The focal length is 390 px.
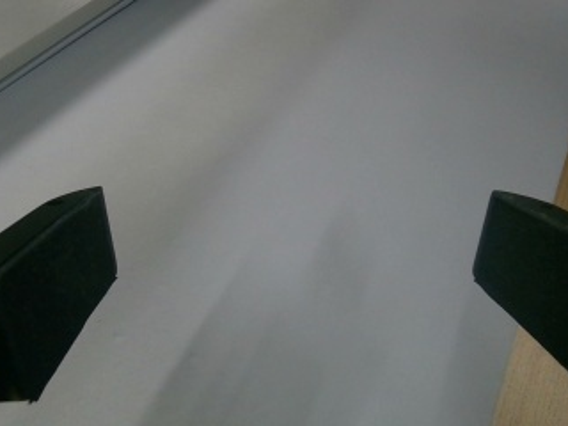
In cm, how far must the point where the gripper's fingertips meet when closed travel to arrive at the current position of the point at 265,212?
5.8

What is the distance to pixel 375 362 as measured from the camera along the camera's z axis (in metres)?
0.136

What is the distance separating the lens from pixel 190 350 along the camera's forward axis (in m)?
0.135

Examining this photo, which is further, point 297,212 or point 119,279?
point 297,212

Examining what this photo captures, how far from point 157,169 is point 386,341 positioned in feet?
0.404

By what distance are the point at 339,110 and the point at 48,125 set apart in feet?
0.493

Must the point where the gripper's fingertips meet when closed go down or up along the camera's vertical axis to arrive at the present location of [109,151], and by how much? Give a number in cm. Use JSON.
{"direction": "up", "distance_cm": 3.2}

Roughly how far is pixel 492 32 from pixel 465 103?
2.99 inches

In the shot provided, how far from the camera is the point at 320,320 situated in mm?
143

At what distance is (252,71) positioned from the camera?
0.720ft

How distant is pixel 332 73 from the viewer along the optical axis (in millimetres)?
222

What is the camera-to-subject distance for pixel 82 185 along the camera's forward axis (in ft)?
0.562

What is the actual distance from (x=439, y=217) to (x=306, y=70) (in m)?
0.113

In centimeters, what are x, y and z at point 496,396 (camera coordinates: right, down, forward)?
(7.1, 6.2, 13.2)

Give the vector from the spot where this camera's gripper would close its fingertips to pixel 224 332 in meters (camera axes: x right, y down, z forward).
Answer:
(-0.027, 0.041, 0.027)

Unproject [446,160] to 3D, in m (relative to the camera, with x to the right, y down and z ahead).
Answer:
(0.079, -0.025, 0.190)

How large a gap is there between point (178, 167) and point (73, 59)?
10.8cm

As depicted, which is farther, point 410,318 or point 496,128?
point 496,128

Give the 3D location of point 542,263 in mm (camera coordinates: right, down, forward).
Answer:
(52, 10, 79)

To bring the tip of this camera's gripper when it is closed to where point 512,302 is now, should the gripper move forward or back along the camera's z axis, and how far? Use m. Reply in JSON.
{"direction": "back", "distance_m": 0.024}

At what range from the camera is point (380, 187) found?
17.9cm

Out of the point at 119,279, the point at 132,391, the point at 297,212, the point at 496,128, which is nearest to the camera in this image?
the point at 132,391

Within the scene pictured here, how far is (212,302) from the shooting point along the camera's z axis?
0.145 m

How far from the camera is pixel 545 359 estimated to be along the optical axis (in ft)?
0.458

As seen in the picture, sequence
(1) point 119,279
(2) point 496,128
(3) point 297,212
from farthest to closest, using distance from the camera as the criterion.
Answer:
1. (2) point 496,128
2. (3) point 297,212
3. (1) point 119,279

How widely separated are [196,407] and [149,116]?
0.464 feet

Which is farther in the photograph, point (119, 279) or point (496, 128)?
point (496, 128)
